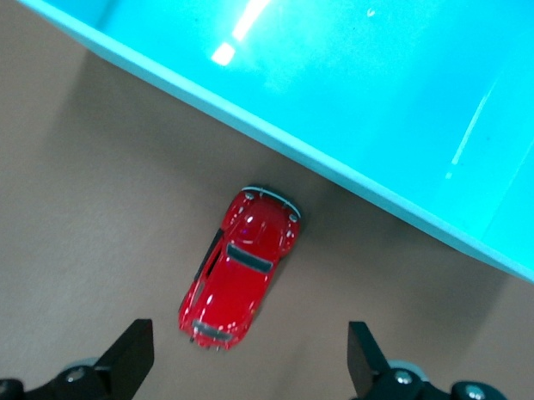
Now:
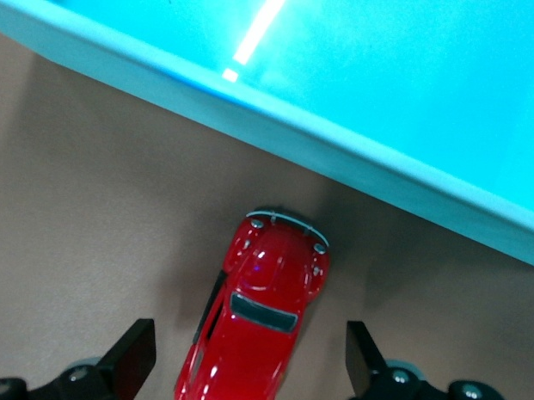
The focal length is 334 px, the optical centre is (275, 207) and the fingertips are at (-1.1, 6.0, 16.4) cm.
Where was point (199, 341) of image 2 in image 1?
[200, 277]
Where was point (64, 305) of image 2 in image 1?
[98, 245]
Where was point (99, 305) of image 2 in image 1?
[125, 247]
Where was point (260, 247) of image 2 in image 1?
[249, 213]
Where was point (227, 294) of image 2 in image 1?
[224, 245]
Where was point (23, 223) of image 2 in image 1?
[70, 180]
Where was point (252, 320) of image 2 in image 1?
[241, 262]
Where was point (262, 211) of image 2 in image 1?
[254, 187]
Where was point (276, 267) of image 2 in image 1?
[260, 229]
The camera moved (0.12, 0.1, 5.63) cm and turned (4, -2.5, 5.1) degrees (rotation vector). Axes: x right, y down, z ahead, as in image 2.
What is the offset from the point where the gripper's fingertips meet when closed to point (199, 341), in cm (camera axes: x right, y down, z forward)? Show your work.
Match in image 1: (200, 277)
Lens distortion: small
Corrected for the turn = (200, 277) rotated by (-4, 2.5, -5.1) degrees = (222, 307)
Disparity in y = 307 − 341 = -34 px
Pixels from centre = 307 − 207 = 100 px
Depth = (focal length × move down − pixels from centre × move ahead) / disparity = (334 × 0.1 − 100 × 5.63) / (-34) = (33.4 − 563) / (-34) = -529.6 / (-34) = 15.6 cm
Right of the camera = (x − centre x) × depth / focal length = (199 − 275) × 15.6 / 334 = -3.5 cm
Down from the camera = (y − centre y) × depth / focal length = (341 − 207) × 15.6 / 334 = 6.3 cm
Offset = (right, down, depth) − fingertips = (-3.5, 6.3, 15.6) − (-1.1, 6.0, 16.4) = (-2.4, 0.3, -0.8) cm
Between the fingers? maybe
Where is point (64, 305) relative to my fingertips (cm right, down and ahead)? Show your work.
Match in image 1: (98, 245)
Lens distortion: small
Corrected for the turn = (98, 245) rotated by (-4, 2.5, -5.1) degrees = (119, 283)
Disparity in x = 119 − 64 = 55 px
Pixels from centre = 119 − 275 = -156 px
Depth = (focal length × move right − pixels from centre × move ahead) / disparity = (334 × 0.12 − (-156) × 5.63) / 55 = (40.08 − (-878.28)) / 55 = 918.36 / 55 = 16.7 cm
Right of the camera ≈ -10.7 cm
Down from the camera ≈ 5.0 cm
Offset = (right, down, depth) − fingertips = (-10.7, 5.0, 16.7) − (-1.1, 6.0, 16.4) = (-9.6, -1.0, 0.3) cm
Between the fingers? no
